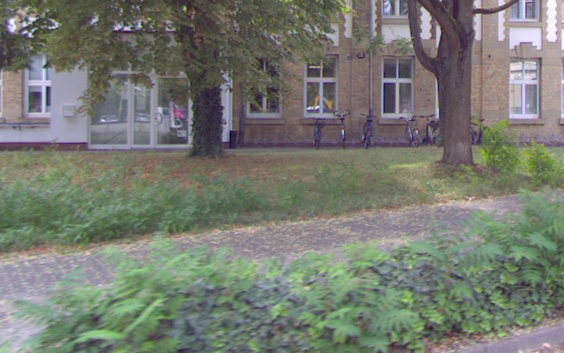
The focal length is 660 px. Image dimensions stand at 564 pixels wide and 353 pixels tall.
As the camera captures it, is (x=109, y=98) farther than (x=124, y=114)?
Yes

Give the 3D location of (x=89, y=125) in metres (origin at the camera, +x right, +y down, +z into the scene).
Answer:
(-6.69, -1.78, 24.65)

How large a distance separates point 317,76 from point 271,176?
1418 centimetres

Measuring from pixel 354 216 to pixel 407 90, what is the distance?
1785 cm

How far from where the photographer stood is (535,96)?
24.5 m

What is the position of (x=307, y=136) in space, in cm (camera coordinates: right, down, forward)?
(93, -133, 2301)

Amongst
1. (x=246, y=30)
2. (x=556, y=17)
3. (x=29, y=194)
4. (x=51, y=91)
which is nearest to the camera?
(x=29, y=194)

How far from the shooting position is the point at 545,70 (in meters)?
24.2

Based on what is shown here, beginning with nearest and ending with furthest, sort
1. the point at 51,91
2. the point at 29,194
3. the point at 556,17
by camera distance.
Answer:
the point at 29,194 < the point at 51,91 < the point at 556,17

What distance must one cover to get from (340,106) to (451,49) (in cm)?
1293

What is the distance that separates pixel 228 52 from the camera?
11606 millimetres

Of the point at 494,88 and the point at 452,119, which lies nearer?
the point at 452,119

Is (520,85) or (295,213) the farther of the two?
(520,85)

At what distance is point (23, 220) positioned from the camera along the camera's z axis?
24.6ft

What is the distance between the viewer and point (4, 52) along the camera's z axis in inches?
816

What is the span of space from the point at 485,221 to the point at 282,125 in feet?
58.8

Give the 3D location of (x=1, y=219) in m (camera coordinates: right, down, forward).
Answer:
(-2.86, 0.39, 7.45)

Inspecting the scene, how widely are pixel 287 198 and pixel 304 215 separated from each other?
0.92 meters

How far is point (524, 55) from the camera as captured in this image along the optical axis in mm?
24832

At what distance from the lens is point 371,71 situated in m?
24.3

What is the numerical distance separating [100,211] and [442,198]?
4194 mm

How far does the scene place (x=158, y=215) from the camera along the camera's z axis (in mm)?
7416

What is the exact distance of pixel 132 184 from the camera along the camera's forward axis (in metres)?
9.22
